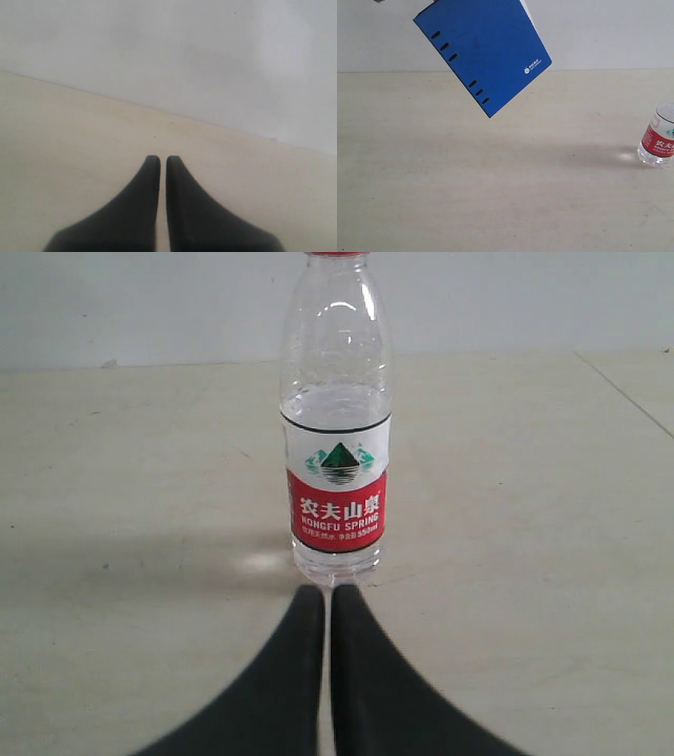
Subtracting the depth of the bottle at pixel x=337, y=462 from that of pixel x=488, y=526 gives 0.121 meters.
From the viewpoint of this photo, the tabletop at pixel x=627, y=394 is 0.579 meters away.
The image puts pixel x=91, y=654 at a depth of 0.312 meters.
Seen from the camera, pixel x=102, y=649 lies at a depth of 0.315 meters.
Of pixel x=112, y=660 and pixel x=153, y=370, the lower depth value goes to pixel x=112, y=660.
